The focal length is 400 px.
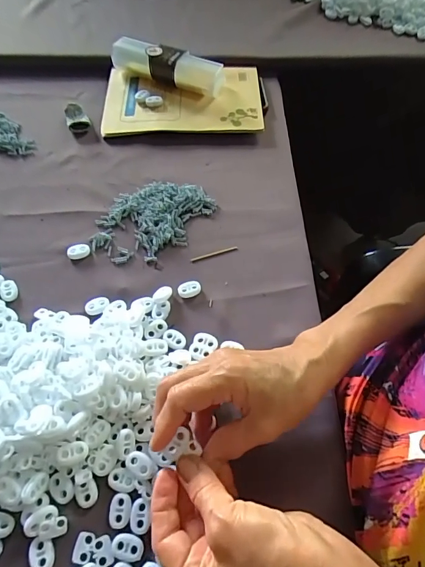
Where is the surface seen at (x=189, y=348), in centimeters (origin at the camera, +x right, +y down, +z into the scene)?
(-2.0, 5.8, 36.2)

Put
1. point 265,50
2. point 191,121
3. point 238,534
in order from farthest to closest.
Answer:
point 265,50 → point 191,121 → point 238,534

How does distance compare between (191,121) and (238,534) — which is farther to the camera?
(191,121)

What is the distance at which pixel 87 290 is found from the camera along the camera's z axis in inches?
15.77

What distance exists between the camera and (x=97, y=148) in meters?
0.506

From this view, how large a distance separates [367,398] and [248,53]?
51.1 cm

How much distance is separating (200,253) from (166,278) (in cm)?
4.5

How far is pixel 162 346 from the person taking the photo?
1.178ft

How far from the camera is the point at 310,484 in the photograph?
0.303m

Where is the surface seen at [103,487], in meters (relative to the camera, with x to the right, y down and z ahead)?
(-0.081, 0.152, 0.310)

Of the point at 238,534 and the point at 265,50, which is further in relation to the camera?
the point at 265,50

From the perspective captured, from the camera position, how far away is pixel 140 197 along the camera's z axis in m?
0.451

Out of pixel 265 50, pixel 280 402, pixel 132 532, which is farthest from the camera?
pixel 265 50

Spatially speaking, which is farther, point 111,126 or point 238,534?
point 111,126

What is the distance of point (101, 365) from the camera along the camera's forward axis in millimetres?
338

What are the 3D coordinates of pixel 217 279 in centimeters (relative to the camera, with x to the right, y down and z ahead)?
(0.5, -0.4, 40.2)

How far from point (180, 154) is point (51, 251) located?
19.4 centimetres

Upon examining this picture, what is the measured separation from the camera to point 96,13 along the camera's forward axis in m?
0.635

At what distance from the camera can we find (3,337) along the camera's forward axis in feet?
1.176

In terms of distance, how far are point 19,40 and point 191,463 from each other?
63.5 centimetres

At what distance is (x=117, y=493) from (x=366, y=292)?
0.250 metres

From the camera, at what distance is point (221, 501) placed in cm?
24.2

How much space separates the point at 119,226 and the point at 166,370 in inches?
6.97
